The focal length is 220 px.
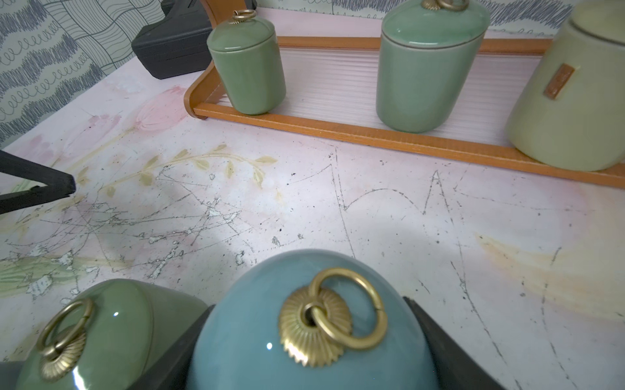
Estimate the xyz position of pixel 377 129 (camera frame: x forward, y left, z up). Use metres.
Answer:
(0.233, -0.073, 0.061)

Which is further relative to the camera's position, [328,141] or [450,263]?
[328,141]

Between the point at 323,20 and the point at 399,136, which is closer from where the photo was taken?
the point at 399,136

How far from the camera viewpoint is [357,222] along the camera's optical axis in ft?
0.687

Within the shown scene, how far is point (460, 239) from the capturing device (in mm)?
186

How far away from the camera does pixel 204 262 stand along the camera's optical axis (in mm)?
216

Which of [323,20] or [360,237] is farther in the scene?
[323,20]

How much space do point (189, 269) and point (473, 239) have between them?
260 millimetres

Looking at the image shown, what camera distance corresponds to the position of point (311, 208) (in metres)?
0.226

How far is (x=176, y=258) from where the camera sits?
224 mm

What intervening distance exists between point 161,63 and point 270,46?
0.934 ft

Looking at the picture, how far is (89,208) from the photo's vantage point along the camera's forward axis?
28.1 centimetres

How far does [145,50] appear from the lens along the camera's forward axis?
14.70 inches

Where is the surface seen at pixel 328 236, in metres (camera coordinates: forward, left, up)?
(0.207, -0.018, -0.041)

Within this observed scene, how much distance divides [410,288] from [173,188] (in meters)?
0.279

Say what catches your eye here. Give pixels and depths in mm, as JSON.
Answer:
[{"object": "small brown tag", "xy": [559, 80], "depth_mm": 148}]

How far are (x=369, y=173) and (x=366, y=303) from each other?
18.0 cm

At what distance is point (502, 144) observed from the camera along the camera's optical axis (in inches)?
8.60
